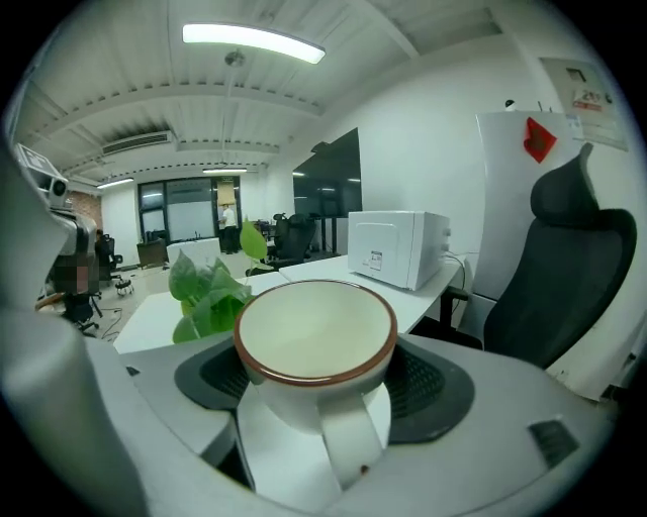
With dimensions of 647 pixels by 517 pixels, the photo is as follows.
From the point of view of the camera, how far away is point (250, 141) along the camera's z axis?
2866 mm

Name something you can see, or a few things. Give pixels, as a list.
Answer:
- cup [315,344]

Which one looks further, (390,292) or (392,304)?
(390,292)

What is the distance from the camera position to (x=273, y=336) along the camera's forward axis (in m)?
0.063

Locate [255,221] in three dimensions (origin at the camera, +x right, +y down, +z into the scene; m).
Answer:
(-2.123, -1.195, 4.813)

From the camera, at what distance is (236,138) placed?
2.622 meters

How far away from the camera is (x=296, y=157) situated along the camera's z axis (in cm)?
271.8

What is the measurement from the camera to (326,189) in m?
1.375

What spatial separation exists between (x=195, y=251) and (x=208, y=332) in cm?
474.9

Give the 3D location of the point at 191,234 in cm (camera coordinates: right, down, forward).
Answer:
(-412.9, -73.6, 409.4)

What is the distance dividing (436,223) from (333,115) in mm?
2333

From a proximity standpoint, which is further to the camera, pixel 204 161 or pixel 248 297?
pixel 204 161

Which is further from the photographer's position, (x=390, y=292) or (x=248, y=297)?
(x=390, y=292)

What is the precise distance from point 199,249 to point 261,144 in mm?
3201

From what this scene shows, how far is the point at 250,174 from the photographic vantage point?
176.04 inches

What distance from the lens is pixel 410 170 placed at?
1.142 m

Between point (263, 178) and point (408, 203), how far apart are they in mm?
4653

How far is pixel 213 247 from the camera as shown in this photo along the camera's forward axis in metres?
3.819
